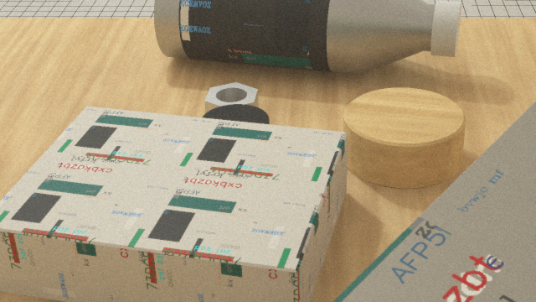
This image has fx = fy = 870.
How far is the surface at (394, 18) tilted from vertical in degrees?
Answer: 29
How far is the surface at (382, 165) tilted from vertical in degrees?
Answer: 0
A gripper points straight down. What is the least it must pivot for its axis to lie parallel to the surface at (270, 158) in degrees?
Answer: 90
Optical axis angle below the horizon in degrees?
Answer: 31
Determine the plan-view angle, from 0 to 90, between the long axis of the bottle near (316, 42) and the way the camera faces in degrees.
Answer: 73
